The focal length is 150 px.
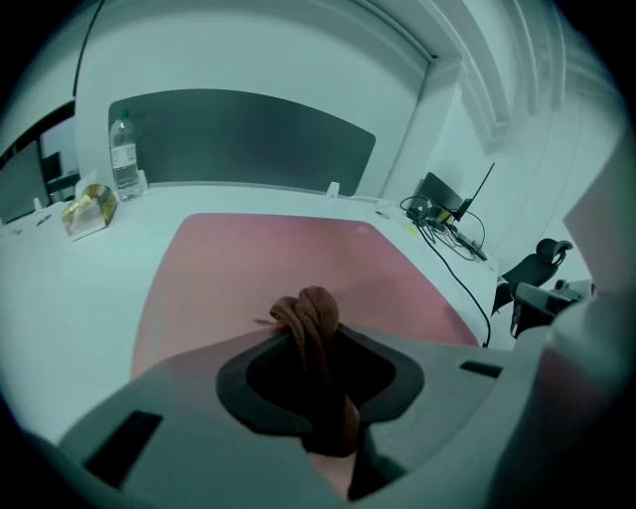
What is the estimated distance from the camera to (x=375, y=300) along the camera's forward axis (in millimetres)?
197

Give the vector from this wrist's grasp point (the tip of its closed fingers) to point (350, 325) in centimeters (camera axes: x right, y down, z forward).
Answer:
(1.4, -0.5, -1.8)

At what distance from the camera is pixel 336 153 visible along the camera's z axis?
16.52 inches

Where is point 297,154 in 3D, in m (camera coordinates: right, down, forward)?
(-0.057, -0.283, 0.384)

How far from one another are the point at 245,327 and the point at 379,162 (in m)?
0.994

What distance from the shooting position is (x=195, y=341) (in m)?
0.099

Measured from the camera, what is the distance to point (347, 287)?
7.98 inches

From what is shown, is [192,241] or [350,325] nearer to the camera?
[350,325]

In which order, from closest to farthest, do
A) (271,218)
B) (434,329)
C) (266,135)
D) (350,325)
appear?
(350,325) → (434,329) → (271,218) → (266,135)

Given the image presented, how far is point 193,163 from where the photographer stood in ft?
0.942

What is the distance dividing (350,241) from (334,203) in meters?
0.220

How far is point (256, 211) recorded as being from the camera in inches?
11.82

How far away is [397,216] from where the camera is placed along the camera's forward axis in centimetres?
54.2

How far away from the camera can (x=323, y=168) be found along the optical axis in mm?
442

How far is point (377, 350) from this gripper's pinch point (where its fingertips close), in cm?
5.3

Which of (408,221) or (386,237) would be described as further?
(408,221)

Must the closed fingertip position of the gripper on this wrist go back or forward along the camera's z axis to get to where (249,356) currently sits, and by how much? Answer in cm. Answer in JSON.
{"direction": "back", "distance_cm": 5.3}

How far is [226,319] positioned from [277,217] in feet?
0.738

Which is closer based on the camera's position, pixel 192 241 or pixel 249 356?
pixel 249 356

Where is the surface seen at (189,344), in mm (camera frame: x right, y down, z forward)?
(-112, 80, 95)

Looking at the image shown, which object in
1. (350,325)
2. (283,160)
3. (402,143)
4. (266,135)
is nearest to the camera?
(350,325)

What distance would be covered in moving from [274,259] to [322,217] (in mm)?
198

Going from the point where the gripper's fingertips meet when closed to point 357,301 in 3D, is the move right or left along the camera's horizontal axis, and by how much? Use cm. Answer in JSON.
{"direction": "right", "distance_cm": 4.4}

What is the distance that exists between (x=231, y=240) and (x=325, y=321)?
0.633 ft

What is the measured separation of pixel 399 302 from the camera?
0.672 ft

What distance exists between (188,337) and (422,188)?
39.33 inches

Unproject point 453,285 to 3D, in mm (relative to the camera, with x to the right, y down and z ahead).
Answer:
(339, 82, 293)
